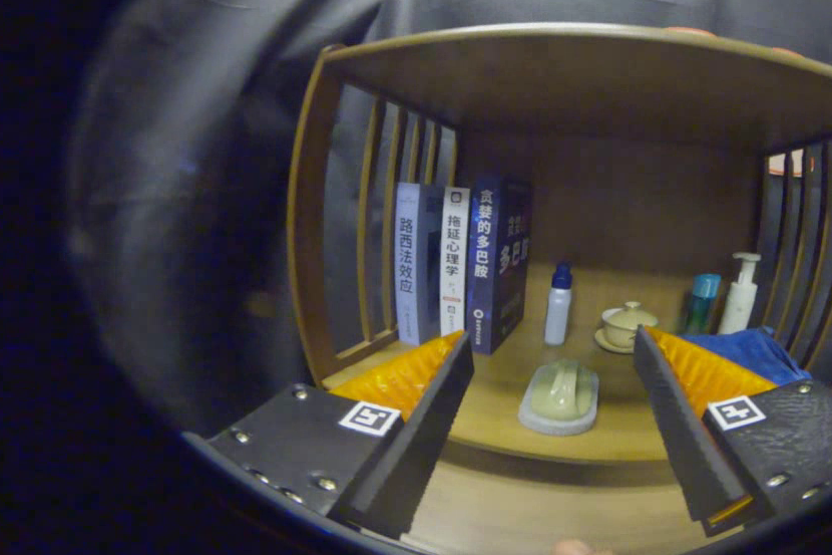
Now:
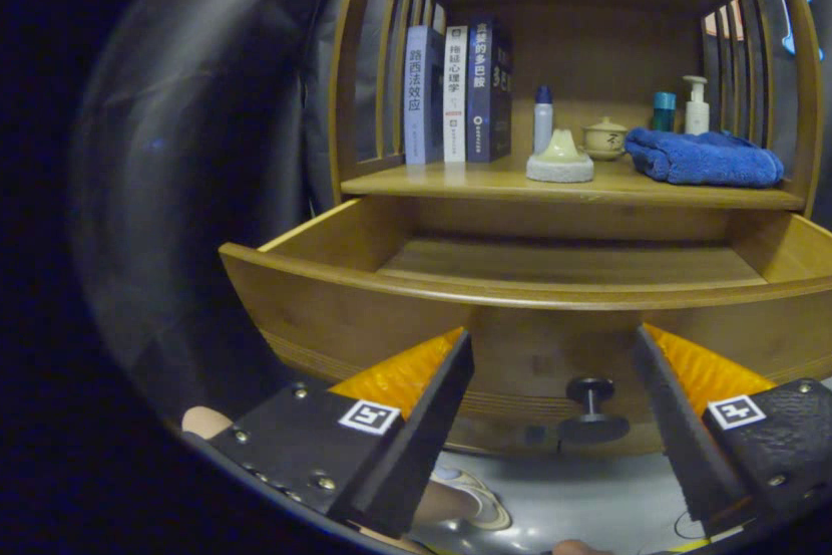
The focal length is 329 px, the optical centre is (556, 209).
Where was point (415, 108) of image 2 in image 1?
[407, 290]
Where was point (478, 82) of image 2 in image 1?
[480, 271]
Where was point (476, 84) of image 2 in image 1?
[478, 273]
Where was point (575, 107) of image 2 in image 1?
[601, 280]
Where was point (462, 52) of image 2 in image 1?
[462, 226]
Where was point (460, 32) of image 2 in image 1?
[461, 197]
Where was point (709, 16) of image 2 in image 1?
[777, 156]
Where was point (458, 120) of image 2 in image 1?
[457, 308]
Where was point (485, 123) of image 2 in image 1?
[487, 317]
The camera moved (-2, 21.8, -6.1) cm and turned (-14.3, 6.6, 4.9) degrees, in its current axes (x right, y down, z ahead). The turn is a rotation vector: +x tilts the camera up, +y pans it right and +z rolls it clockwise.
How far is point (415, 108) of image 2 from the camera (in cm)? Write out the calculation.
In image 1: (407, 290)
Lens distortion: too large to triangulate
Depth by eye ≈ 44.5 cm
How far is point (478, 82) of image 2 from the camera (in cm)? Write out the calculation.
In image 1: (480, 271)
Lens distortion: too large to triangulate
Depth by eye ≈ 45.8 cm
